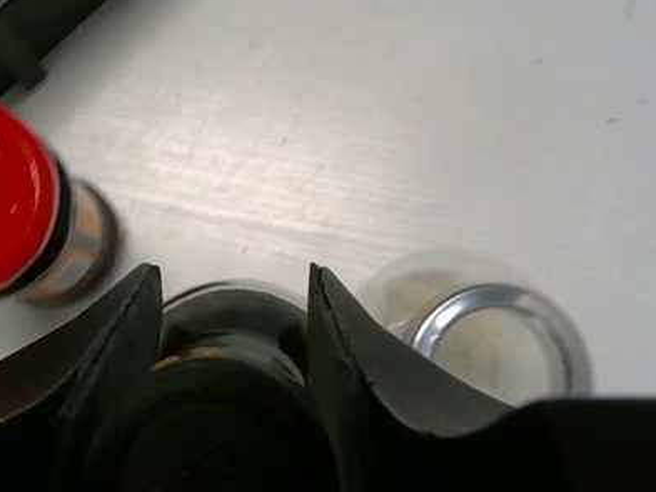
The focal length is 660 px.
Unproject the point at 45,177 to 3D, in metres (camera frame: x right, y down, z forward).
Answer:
(-0.091, -0.022, 0.202)

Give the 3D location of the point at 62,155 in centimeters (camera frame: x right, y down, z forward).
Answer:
(-14.0, -4.7, 33.2)

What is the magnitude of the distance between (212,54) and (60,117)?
0.089 m

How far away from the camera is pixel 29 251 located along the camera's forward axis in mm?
200

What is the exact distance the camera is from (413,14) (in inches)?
14.43

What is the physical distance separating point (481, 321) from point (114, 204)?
195 mm

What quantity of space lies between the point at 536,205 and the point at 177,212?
191 millimetres

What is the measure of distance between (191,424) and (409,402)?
30 millimetres

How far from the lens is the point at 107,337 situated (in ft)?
0.318

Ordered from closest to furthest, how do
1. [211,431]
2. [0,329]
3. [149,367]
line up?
[211,431]
[149,367]
[0,329]

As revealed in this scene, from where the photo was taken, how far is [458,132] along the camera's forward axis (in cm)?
36.1

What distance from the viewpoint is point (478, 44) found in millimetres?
369

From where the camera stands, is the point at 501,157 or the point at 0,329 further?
the point at 501,157

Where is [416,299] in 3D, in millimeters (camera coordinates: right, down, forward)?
(45, 27, 348)

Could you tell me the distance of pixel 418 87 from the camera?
0.362 meters

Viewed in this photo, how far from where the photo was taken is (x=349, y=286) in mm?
344

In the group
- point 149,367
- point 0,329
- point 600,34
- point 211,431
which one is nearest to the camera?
point 211,431

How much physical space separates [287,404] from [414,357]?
0.020 m

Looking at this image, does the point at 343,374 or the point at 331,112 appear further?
the point at 331,112

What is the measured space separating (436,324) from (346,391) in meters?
0.163

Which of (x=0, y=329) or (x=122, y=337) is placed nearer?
(x=122, y=337)

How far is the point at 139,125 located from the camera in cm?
33.9

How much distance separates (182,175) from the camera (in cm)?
33.9
